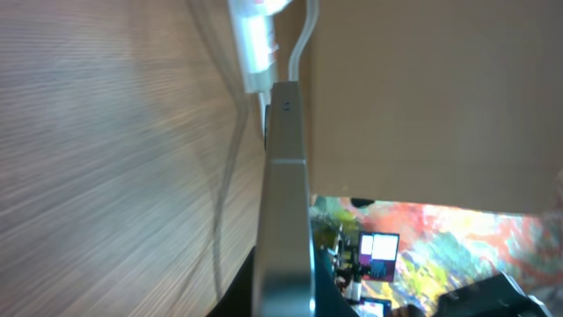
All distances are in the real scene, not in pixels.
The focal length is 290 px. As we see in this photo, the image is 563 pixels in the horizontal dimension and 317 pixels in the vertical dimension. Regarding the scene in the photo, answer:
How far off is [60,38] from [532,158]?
0.950 metres

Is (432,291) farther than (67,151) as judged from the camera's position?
Yes

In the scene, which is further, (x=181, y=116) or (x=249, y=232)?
(x=249, y=232)

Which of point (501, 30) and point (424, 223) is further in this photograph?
point (424, 223)

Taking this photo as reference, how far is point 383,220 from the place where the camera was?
2272 millimetres

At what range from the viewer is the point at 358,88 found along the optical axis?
766 mm

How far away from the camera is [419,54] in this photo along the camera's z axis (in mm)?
695

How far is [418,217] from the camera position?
2.193m

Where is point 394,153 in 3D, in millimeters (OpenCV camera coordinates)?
(316, -16, 802)

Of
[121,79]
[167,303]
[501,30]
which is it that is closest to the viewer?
[121,79]

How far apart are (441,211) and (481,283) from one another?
7.267ft

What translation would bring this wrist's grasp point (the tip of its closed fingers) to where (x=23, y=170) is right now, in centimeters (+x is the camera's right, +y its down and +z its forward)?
(-13.2, -2.8, 4.9)

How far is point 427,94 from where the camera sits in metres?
0.724

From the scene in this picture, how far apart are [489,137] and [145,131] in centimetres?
81.3

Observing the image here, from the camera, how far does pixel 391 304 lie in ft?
7.558

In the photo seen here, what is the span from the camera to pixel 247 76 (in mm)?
383

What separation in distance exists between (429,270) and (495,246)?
0.541 meters

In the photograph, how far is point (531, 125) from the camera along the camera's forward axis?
69.1cm

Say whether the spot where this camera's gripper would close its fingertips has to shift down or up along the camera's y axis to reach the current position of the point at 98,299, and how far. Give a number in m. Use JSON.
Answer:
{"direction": "down", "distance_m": 0.063}

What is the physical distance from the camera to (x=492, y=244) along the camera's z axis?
2.205 metres

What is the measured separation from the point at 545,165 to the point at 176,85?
2.958 feet

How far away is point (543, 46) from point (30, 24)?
2.878ft

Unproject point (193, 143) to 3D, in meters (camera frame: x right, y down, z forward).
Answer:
(-0.089, -0.016, 0.284)

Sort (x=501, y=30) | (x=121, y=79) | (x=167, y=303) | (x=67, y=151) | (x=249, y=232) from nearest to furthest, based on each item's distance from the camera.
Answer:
(x=67, y=151)
(x=121, y=79)
(x=167, y=303)
(x=249, y=232)
(x=501, y=30)

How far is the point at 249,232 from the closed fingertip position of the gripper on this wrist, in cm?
36.2

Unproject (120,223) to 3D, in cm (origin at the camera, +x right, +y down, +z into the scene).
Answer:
(-11.8, 4.7, 20.7)

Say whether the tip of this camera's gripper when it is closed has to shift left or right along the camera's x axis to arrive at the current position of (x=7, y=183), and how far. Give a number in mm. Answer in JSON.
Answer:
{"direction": "left", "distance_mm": 134}
